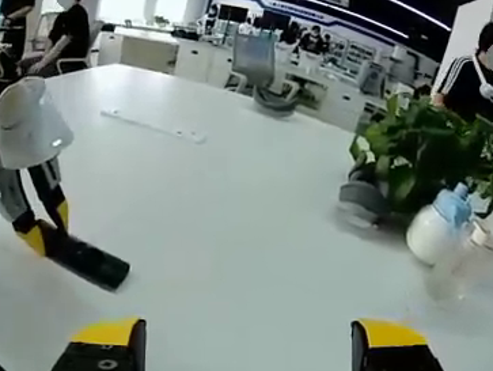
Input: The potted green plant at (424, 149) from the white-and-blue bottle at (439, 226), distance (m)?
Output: Around 0.140m, point to point.
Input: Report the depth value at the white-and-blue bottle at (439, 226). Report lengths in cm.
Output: Somewhere near 41.8cm.
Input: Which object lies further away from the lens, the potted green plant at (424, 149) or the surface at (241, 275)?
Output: The potted green plant at (424, 149), I'd say.
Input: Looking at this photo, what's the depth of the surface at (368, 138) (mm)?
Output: It's 584mm away.
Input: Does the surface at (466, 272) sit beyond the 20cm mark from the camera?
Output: Yes.
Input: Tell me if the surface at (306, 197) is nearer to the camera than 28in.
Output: Yes.
